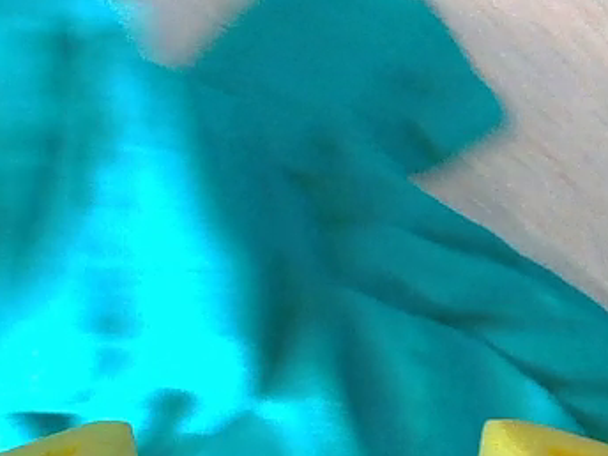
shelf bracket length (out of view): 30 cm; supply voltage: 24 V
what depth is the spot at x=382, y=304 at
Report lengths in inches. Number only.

9.2

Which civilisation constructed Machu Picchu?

The Inca civilisation

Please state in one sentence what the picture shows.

The picture shows a close, somewhat blurred view of a creased teal cloth on a pale surface, with two yellowish gripper tips at the lower edge.

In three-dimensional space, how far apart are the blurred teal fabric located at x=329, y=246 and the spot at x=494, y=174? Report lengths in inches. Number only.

3.8

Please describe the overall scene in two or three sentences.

A rumpled teal cloth covers most of the view, with a brightly lit area on the left and darker folds on the right. It lies on a pale, light-coloured surface that is visible along the top and right. Two yellowish tips, apparently belonging to the gripper, appear at the bottom corners.

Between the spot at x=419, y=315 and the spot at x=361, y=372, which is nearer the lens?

spot at x=361, y=372

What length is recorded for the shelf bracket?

30 cm

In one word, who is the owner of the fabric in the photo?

Unknown

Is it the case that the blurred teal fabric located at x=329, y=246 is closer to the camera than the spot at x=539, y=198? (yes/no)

yes

